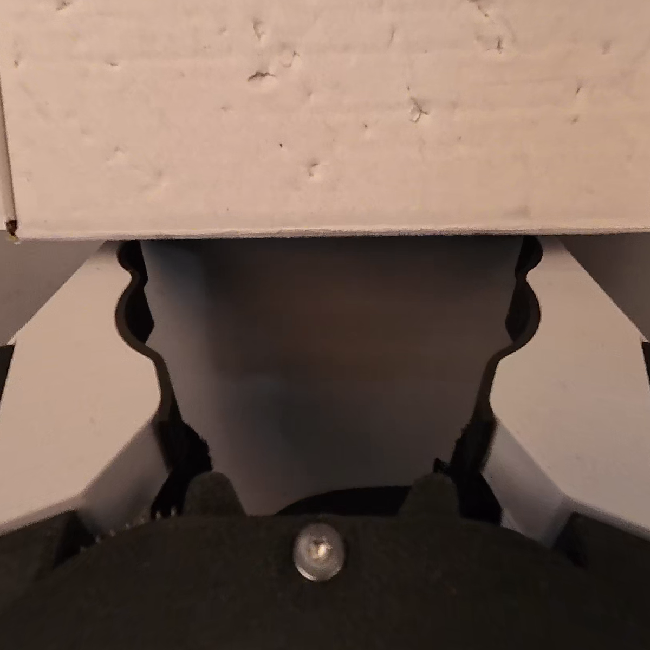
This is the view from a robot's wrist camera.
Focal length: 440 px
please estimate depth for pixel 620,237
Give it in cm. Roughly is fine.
14 cm
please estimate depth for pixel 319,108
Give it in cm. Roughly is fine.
9 cm
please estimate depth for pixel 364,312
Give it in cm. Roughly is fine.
16 cm
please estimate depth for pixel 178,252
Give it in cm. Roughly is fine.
15 cm
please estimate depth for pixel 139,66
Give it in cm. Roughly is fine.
9 cm
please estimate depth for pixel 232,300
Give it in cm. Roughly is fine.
16 cm
